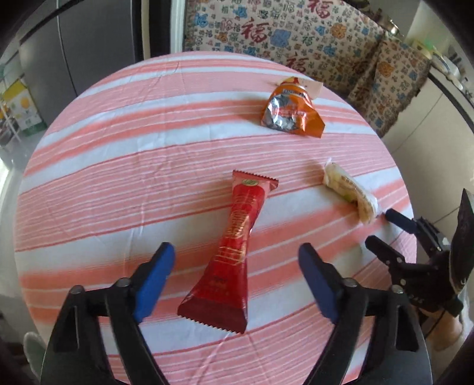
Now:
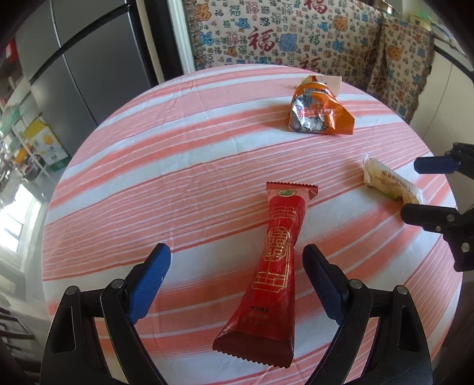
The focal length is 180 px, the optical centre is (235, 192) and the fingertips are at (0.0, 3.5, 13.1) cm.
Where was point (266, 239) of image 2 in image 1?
[228, 220]
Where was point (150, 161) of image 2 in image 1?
[127, 137]
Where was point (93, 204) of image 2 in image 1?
[69, 174]
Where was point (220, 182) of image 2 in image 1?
[191, 165]
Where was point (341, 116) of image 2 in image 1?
[312, 121]
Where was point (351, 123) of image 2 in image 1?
[321, 127]
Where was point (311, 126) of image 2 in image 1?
[282, 125]
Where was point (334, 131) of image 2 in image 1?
[304, 132]
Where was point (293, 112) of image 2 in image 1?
[268, 109]
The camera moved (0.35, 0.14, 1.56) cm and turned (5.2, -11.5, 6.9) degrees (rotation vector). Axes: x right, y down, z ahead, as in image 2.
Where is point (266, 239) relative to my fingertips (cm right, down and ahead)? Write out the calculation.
Match in image 1: (228, 220)
Lens distortion: small
Corrected for the turn = (228, 220) rotated by (-5.2, 11.5, -6.9) degrees = (269, 236)
Shift in x = 269 - 266 = 3 px, too small to triangulate
Depth ≈ 9.8 cm
Right of the camera = (x - centre x) × depth / focal length = (266 - 235) × 9.8 / 180 = 1.7 cm
Down from the camera = (y - centre y) × depth / focal length = (239 - 192) × 9.8 / 180 = 2.6 cm
Offset = (right, down, depth) - fingertips = (1.7, 2.6, 9.8) - (0.0, 3.5, 13.1) = (1.7, -0.9, -3.3) cm
Between the fingers? maybe
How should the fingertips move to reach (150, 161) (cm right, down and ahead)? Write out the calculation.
Match in image 1: (127, 137)
Lens distortion: too large to triangulate
Depth ≈ 17.4 cm
Right of the camera ≈ -9.0 cm
Down from the camera ≈ -3.2 cm
Offset = (right, down, depth) - fingertips = (-9.0, -3.2, 17.4) - (0.0, 3.5, 13.1) = (-9.0, -6.7, 4.3) cm
Between the fingers? no
